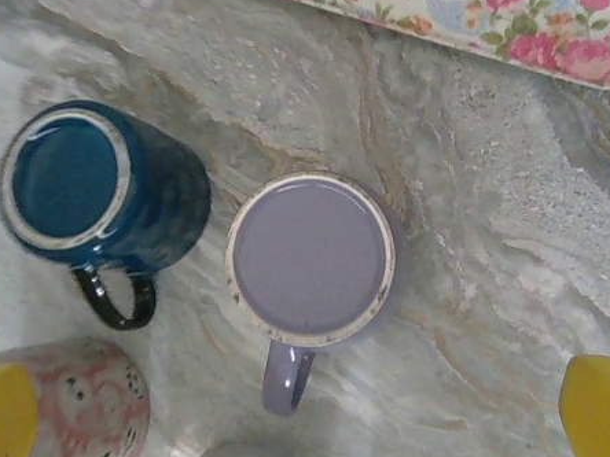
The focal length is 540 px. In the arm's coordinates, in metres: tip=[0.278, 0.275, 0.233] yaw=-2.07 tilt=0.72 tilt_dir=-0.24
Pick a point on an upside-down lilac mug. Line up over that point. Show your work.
Upside-down lilac mug: at (309, 260)
Going straight down, the gripper lands at: (383, 338)
Gap right in the image ≈ -0.024 m
Gap up in the image ≈ 0.035 m
Image right, in the arm's axes = (cos(yaw), sin(yaw)) = (cos(-2.07), sin(-2.07)) = (-0.479, -0.878)
Image up, in the arm's axes = (-sin(yaw), cos(yaw)) = (0.878, -0.479)
Move = gap right × image right + gap up × image up = -0.024 × (-0.479, -0.878) + 0.035 × (0.878, -0.479) = (0.042, 0.004) m
New position = tip + move = (0.278, 0.275) + (0.042, 0.004) = (0.320, 0.279) m
Distance to move = √(0.042² + 0.004²) = 0.042 m
Lined up before moving (within 0.02 m)? 0.042 ≥ 0.02, so no
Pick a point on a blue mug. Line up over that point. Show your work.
Blue mug: at (99, 190)
Going straight down, the gripper lands at: (383, 338)
Gap right in the image ≈ -0.123 m
Gap up in the image ≈ 0.072 m
Image right, in the arm's axes = (cos(yaw), sin(yaw)) = (cos(-2.07), sin(-2.07)) = (-0.479, -0.878)
Image up, in the arm's axes = (-sin(yaw), cos(yaw)) = (0.878, -0.479)
Move = gap right × image right + gap up × image up = -0.123 × (-0.479, -0.878) + 0.072 × (0.878, -0.479) = (0.122, 0.074) m
New position = tip + move = (0.278, 0.275) + (0.122, 0.074) = (0.400, 0.349) m
Distance to move = √(0.122² + 0.074²) = 0.143 m
Lined up before moving (within 0.02 m)? 0.143 ≥ 0.02, so no
